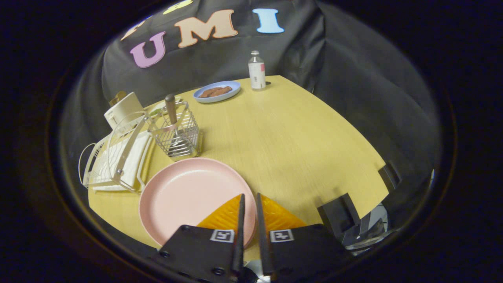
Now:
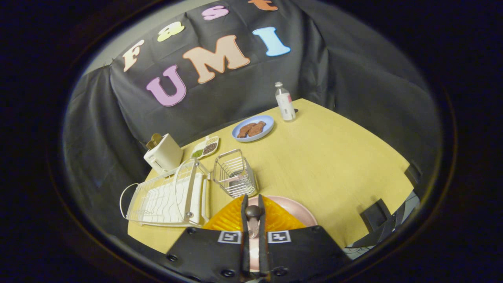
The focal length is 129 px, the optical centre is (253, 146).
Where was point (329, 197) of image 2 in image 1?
[279, 174]
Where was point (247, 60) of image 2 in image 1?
[235, 32]
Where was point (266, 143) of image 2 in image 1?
[224, 107]
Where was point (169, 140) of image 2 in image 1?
[133, 98]
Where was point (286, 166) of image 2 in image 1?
[237, 131]
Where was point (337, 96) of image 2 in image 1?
[318, 83]
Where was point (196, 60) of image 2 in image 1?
[185, 27]
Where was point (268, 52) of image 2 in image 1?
[259, 29]
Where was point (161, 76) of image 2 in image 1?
[147, 41]
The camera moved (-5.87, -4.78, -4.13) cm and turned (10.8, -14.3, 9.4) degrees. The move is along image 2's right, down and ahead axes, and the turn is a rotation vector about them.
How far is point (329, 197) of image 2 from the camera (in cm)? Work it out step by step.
Match in image 1: (279, 174)
Lens distortion: too large to triangulate
Estimated depth: about 23.7 cm
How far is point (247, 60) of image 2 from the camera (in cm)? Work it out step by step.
Match in image 1: (235, 32)
Lens distortion: too large to triangulate
Estimated depth: about 65.7 cm
